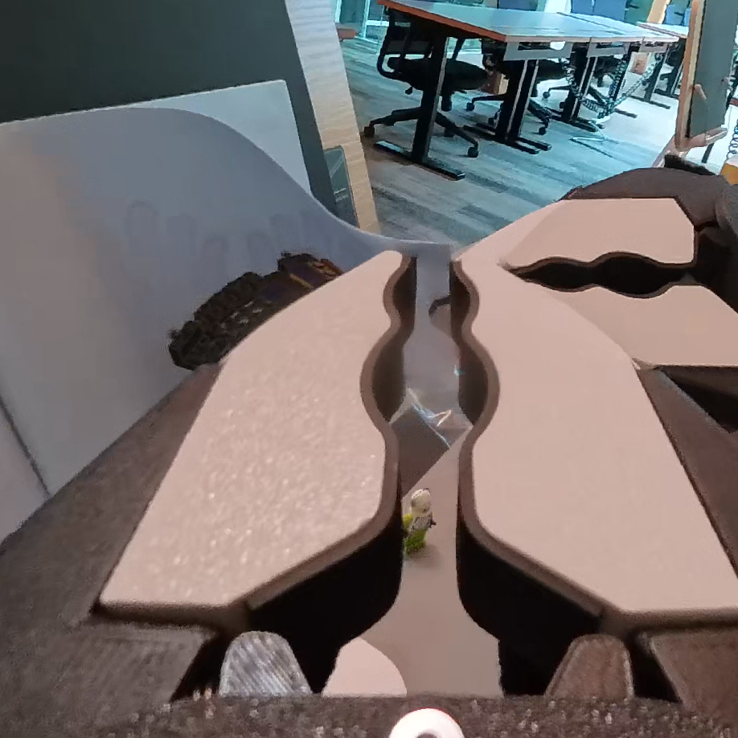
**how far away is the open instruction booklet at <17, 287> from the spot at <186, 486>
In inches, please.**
3.6 in

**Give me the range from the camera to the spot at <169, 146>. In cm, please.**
16.6 cm

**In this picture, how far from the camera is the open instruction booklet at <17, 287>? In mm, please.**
147 mm

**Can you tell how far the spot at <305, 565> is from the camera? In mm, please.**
70 mm

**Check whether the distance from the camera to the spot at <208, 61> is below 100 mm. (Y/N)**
N

